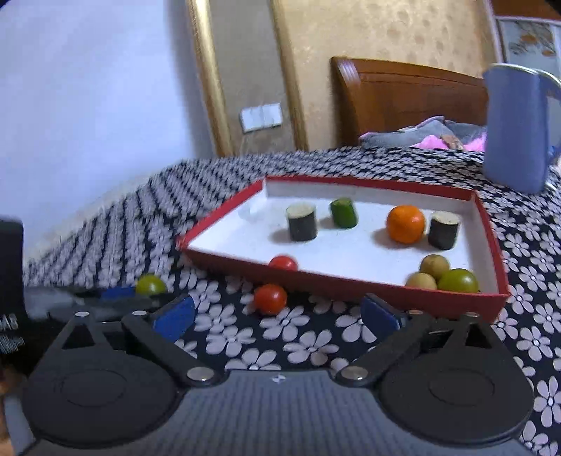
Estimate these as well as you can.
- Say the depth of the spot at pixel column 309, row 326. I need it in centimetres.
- roughly 19.5 cm
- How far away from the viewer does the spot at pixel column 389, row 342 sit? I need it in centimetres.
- roughly 6.7 cm
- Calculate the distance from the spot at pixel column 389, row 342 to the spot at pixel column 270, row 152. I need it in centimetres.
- roughly 109.8 cm
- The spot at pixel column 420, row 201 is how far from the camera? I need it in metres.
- roughly 0.303 m
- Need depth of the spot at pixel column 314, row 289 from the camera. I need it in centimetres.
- roughly 21.2 cm
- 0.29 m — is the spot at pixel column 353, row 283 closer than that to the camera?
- yes
